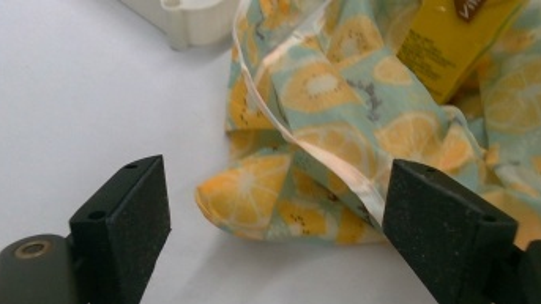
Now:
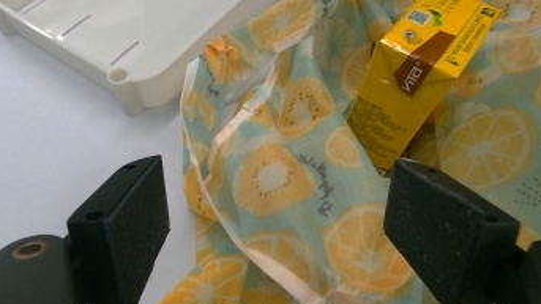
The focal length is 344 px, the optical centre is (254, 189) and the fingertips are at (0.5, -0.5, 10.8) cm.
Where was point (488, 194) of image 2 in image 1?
[535, 133]
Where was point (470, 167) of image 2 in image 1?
[518, 110]
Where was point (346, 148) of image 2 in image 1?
[396, 70]
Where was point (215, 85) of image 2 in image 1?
[262, 29]
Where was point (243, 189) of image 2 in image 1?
[292, 95]
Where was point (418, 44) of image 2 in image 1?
out of view
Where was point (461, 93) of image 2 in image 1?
[510, 50]
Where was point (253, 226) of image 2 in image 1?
[301, 122]
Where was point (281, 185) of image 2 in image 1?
[332, 90]
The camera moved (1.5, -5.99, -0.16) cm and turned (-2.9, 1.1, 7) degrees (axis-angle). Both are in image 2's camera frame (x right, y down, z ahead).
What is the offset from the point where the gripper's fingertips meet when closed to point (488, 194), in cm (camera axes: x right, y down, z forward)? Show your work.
In image 1: (535, 133)
Lens distortion: small
Without the rotation = (535, 133) rotated by (2.9, -1.1, -7) degrees = (518, 83)
Disparity in y = 83 - 194 = -111 px
Pixels from centre = 83 - 189 = -106 px
Depth = (focal length × move down - pixels from centre × move ahead) / disparity = (344 × (-5.99) - (-106) × (-0.16)) / (-111) = (-2060.56 - 16.96) / (-111) = -2077.52 / (-111) = 18.7 cm
Right of the camera ≈ 12.9 cm
Down from the camera ≈ 0.3 cm
From the fingertips = (right, down, depth) - fingertips = (12.9, 0.3, 18.7) - (0.5, -0.5, 10.8) = (12.4, 0.8, 7.9) cm
Between the fingers? no
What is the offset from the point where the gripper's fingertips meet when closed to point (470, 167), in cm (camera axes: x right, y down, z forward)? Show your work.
In image 1: (518, 110)
Lens distortion: small
Without the rotation = (518, 110) rotated by (2.9, -1.1, -7) degrees = (499, 61)
Disparity in y = 61 - 167 = -106 px
Pixels from centre = 61 - 189 = -128 px
Depth = (focal length × move down - pixels from centre × move ahead) / disparity = (344 × (-5.99) - (-128) × (-0.16)) / (-106) = (-2060.56 - 20.48) / (-106) = -2081.04 / (-106) = 19.6 cm
Right of the camera ≈ 12.5 cm
Down from the camera ≈ -1.2 cm
From the fingertips = (right, down, depth) - fingertips = (12.5, -1.2, 19.6) - (0.5, -0.5, 10.8) = (12.0, -0.7, 8.8) cm
Between the fingers? no
